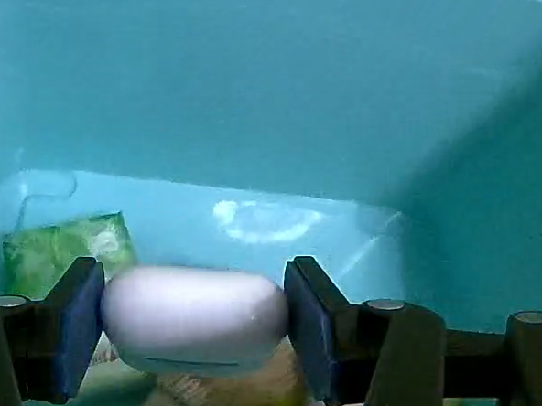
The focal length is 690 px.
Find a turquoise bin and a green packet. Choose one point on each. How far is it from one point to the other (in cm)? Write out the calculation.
Turquoise bin: at (437, 124), depth ≈ 28.5 cm
Green packet: at (35, 256), depth ≈ 27.2 cm
Offset in the image plane ≈ 17.9 cm
Depth offset = 28.5 - 27.2 = 1.3 cm
Total distance = sqrt(offset in the image plane^2 + depth offset^2) = sqrt(17.9^2 + 1.3^2) = 17.9 cm
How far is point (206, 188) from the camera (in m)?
0.335
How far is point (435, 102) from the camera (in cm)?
27.4
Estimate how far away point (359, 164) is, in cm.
31.4
